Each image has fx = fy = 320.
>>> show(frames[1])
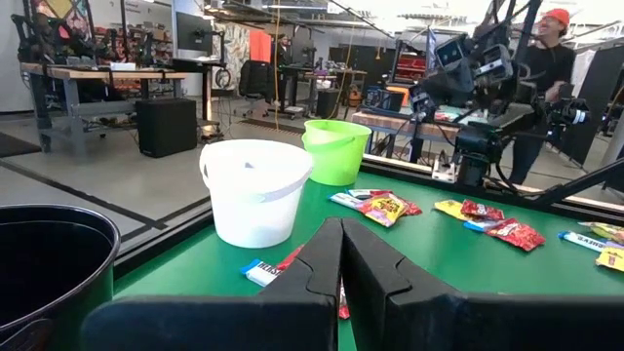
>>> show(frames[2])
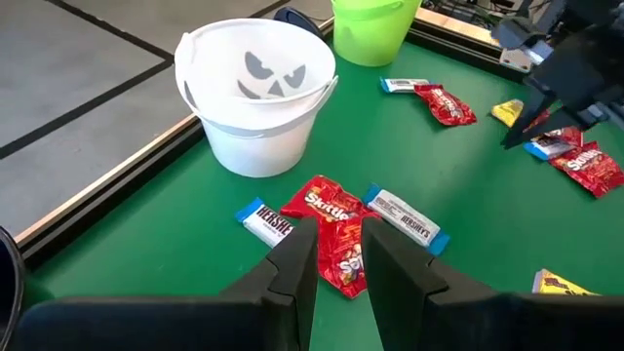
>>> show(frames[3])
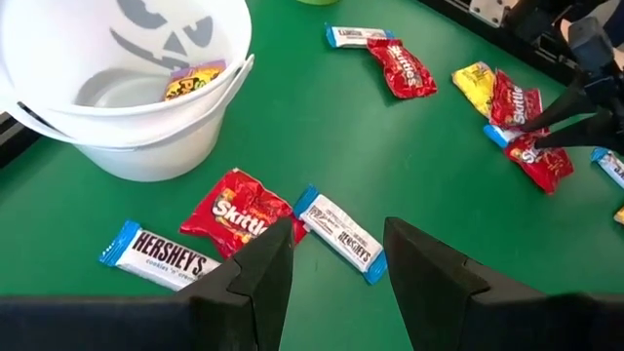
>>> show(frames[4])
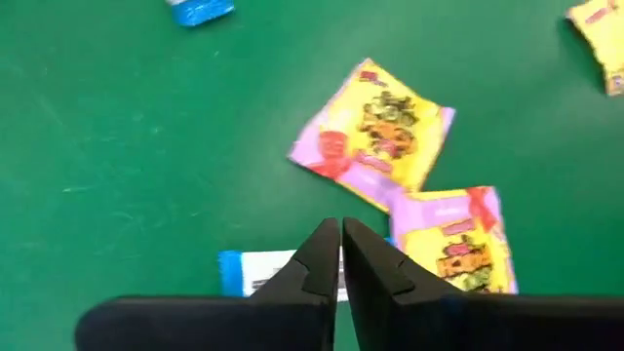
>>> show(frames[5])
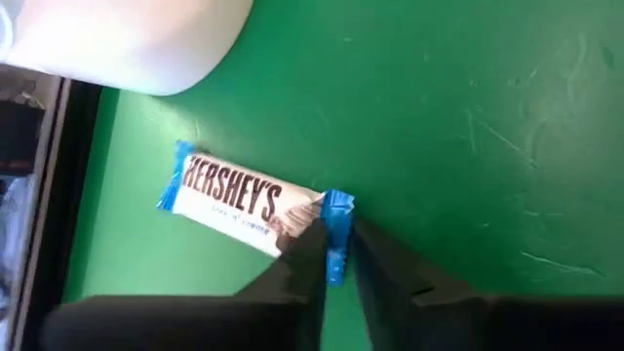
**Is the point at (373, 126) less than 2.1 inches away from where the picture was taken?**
nope

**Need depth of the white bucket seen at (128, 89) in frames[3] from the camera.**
~11.0 inches

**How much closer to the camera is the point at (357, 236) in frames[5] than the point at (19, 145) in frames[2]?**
53.0 inches

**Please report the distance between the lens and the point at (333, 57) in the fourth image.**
~7.6 inches

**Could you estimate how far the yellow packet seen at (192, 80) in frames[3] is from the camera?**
~10.2 inches

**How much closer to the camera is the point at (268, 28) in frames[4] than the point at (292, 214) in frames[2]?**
5.4 inches

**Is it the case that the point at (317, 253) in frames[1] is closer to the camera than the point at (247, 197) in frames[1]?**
yep

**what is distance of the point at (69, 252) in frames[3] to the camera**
~8.6 inches

